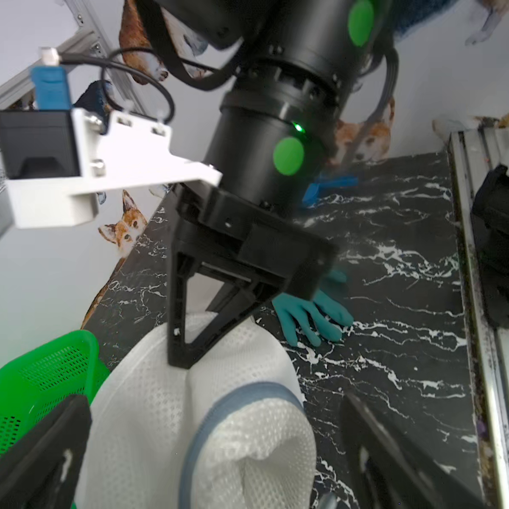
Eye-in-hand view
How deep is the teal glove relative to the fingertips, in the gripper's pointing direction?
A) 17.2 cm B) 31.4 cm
B
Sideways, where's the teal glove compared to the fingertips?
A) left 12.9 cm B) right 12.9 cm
B
